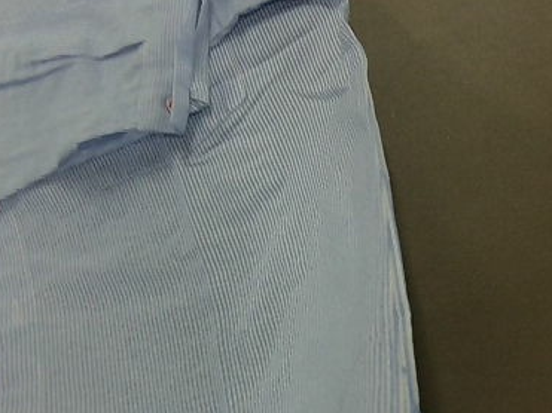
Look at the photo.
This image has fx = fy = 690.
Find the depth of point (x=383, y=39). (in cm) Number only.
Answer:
42.4
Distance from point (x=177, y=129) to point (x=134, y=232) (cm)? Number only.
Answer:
6.2
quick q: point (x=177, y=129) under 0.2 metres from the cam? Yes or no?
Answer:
no
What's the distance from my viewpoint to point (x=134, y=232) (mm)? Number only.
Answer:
389
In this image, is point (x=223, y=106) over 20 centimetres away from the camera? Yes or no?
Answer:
yes
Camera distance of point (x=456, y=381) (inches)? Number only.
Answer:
13.6
